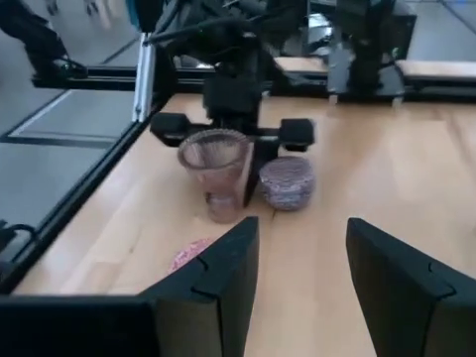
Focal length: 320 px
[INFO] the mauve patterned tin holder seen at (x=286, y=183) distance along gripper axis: 23 cm
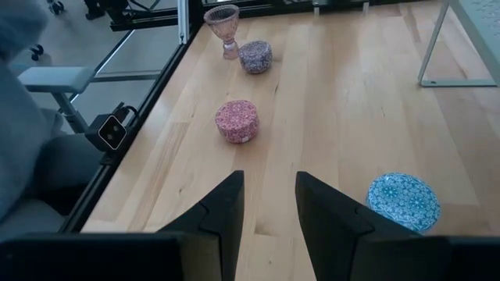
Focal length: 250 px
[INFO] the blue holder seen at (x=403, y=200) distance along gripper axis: 11 cm
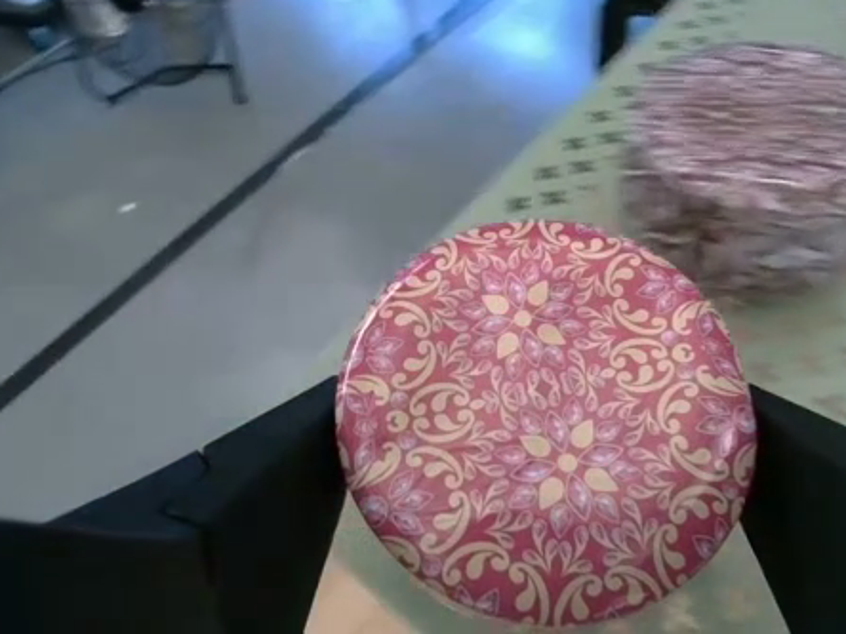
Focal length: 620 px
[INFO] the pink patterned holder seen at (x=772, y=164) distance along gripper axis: 3 cm
